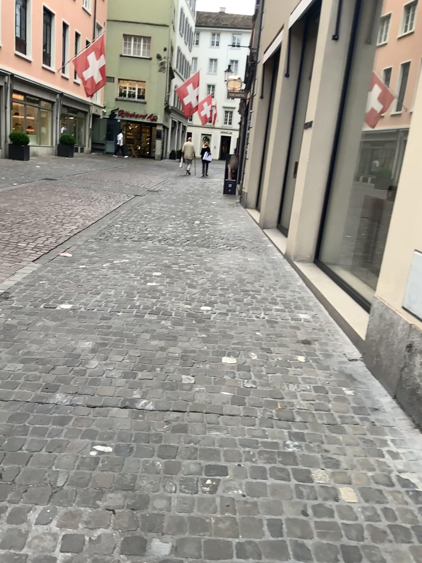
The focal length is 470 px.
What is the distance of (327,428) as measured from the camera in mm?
2445

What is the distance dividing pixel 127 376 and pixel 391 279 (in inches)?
68.5

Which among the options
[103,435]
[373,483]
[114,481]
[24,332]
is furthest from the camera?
[24,332]

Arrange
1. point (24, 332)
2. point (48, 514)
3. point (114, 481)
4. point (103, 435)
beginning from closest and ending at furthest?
point (48, 514) → point (114, 481) → point (103, 435) → point (24, 332)

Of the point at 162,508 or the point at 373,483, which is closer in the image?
the point at 162,508

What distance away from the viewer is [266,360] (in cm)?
322

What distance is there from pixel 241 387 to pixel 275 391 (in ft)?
0.65

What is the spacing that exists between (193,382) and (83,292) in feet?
6.15

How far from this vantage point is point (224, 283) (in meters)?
4.91

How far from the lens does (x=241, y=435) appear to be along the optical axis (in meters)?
2.32

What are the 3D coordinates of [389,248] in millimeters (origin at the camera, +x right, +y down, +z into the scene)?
(1130, -169, 2947)

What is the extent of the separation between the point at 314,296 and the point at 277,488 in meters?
2.89

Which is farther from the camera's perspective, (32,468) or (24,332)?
(24,332)

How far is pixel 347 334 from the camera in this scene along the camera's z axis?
11.6ft

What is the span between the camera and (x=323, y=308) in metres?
4.37

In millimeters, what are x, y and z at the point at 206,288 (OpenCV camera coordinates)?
(-36, 129, 4719)

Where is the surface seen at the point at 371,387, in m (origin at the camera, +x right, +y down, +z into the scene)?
(1.02, 0.70, 2.94)

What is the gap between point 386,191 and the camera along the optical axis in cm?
303

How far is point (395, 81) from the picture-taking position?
119 inches

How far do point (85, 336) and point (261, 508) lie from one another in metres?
1.91

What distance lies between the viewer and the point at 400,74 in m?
2.99

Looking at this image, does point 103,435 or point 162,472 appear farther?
point 103,435

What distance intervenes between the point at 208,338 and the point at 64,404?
131 centimetres
